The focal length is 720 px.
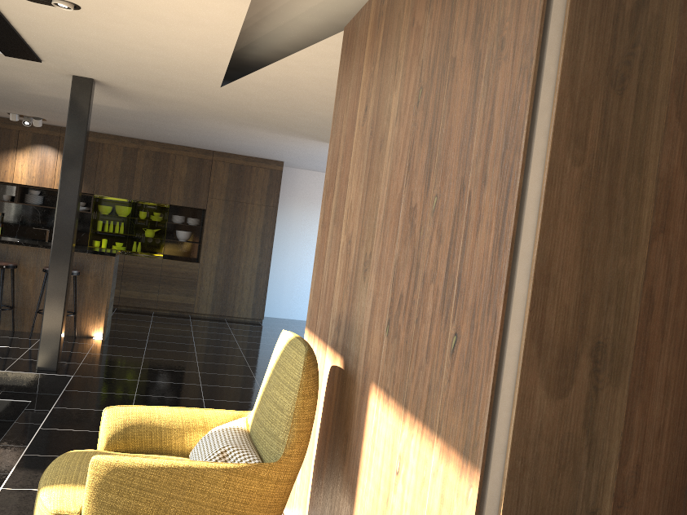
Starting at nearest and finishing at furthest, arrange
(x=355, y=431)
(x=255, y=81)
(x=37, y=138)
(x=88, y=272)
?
(x=355, y=431)
(x=255, y=81)
(x=88, y=272)
(x=37, y=138)

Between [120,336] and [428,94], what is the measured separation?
24.2ft

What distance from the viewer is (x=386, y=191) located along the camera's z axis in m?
2.77

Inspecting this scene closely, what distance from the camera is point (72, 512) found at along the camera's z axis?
100 inches

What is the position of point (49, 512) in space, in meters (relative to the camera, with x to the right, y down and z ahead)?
(-1.02, 0.88, 2.55)

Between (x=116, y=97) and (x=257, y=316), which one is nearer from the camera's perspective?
(x=116, y=97)

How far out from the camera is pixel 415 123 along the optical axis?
253cm

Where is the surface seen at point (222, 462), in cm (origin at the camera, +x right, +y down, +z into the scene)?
(-47, 80, 283)

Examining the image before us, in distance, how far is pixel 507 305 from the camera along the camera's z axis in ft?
5.72

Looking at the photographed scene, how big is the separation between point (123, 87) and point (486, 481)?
612 cm

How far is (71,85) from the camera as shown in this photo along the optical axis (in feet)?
21.8

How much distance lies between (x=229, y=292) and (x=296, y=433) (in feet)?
30.5

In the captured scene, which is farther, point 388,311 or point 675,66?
point 388,311

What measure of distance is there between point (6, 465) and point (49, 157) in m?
7.44

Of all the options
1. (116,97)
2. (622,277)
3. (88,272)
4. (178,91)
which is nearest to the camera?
(622,277)

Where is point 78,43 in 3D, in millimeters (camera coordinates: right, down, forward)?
(-1916, -1550, 5315)

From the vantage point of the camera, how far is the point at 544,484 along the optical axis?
1.74 m

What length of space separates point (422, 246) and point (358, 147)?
1.12 meters

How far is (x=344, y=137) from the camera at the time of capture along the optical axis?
363 cm

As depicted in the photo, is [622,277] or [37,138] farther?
[37,138]

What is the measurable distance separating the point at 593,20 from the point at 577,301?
675mm

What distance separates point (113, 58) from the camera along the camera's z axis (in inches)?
223

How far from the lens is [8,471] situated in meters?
4.63
